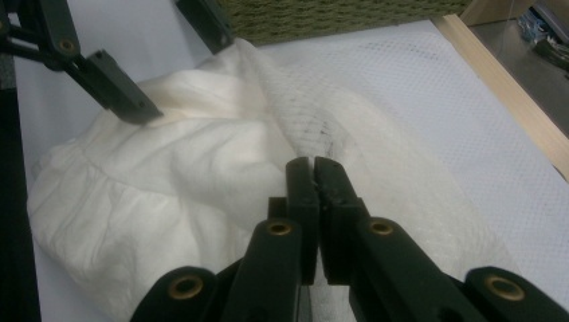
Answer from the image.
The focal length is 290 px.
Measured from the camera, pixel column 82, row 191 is 17.4 cm away.
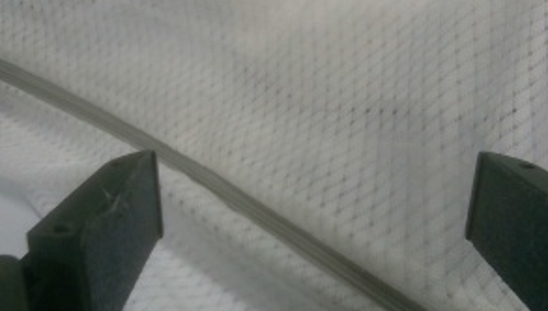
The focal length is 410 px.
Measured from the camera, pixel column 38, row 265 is 6.5 cm away.
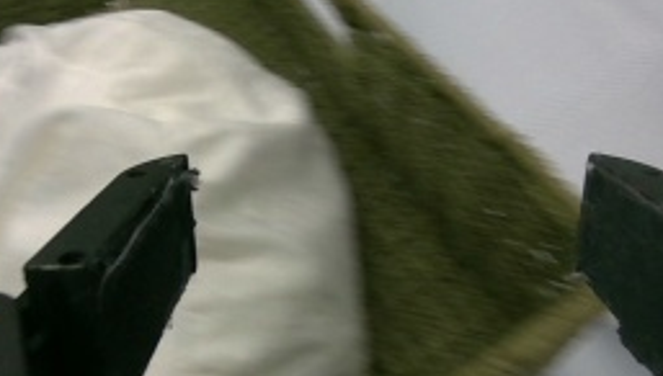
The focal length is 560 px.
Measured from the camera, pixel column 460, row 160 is 23.3 cm away.
